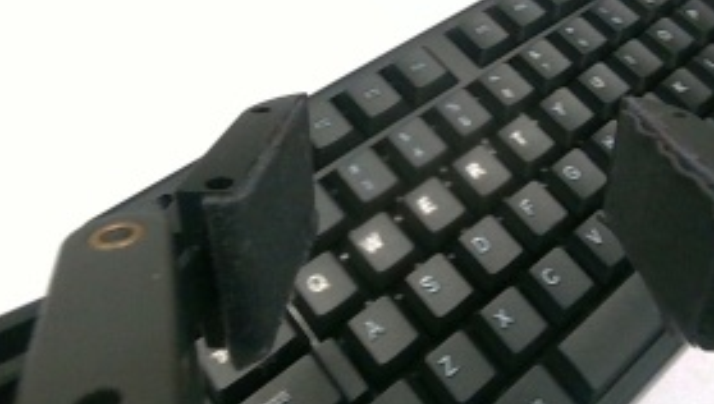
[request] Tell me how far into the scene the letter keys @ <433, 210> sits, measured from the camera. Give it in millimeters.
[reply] I'd say 155 millimeters.
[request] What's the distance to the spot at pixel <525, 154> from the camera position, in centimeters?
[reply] 16.3 centimeters from the camera.
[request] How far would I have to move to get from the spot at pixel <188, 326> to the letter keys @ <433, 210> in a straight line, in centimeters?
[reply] It's about 9.7 centimeters.
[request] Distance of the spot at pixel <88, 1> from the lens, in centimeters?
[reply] It's roughly 22.1 centimeters from the lens.
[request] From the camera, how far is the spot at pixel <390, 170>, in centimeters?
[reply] Looks like 16.6 centimeters.
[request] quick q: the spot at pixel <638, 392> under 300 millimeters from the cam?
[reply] Yes.
